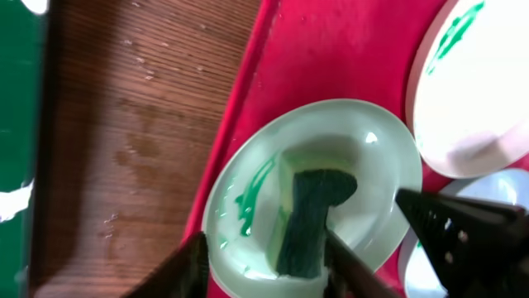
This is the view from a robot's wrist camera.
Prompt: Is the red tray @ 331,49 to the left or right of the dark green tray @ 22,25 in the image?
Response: right

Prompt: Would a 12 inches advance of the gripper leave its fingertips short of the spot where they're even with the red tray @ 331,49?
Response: no

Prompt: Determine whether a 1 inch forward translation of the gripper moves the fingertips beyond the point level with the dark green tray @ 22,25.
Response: no

